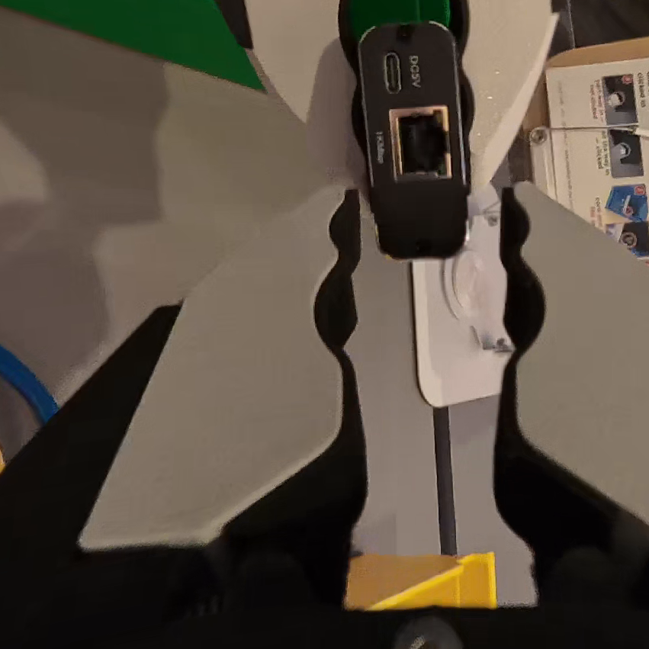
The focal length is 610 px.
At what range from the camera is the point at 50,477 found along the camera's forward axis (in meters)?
0.080

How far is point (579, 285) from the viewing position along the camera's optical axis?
0.092m

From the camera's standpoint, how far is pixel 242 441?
0.259 ft

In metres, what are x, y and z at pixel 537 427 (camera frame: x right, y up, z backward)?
(0.027, -0.012, -0.074)

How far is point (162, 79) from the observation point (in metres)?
0.380

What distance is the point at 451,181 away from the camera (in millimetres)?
133

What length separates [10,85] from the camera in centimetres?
32.4

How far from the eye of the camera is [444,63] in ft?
0.418

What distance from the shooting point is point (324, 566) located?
0.430m

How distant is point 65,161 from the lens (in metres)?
0.342

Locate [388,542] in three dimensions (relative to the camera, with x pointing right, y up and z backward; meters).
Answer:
(0.057, -0.163, -0.504)
